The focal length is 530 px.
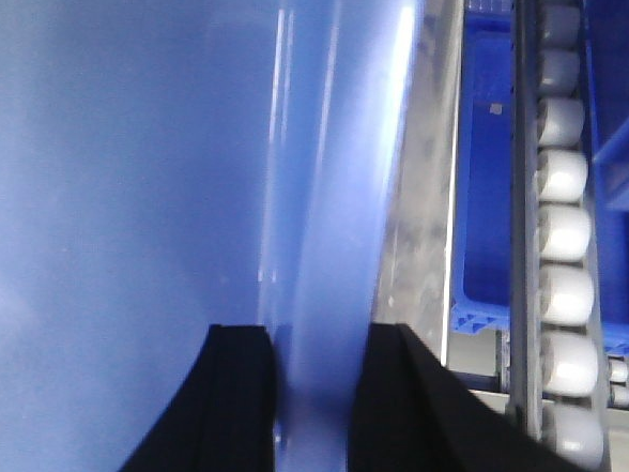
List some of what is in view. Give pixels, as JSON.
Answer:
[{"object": "side bin", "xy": [491, 193]}]

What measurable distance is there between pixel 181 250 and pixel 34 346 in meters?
0.063

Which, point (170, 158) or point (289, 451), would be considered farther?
point (170, 158)

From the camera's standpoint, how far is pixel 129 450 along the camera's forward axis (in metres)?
0.194

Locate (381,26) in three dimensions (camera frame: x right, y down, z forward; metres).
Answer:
(0.012, -0.037, 0.092)

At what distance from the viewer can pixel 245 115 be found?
214mm

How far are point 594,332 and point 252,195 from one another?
0.665ft

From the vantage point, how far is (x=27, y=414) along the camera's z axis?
195 mm

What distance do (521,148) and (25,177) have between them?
284 millimetres

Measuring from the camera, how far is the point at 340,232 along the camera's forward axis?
9.6cm

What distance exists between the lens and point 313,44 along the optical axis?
0.188 meters

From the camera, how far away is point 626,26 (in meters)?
0.298

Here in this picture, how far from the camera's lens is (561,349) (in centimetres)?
28.0

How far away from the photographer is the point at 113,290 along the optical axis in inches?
7.94

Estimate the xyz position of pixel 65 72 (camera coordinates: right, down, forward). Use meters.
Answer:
(-0.102, -0.067, 0.215)

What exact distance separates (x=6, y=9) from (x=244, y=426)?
21.7cm

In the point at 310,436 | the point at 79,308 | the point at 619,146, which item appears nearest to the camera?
the point at 310,436

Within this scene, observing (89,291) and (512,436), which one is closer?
(512,436)
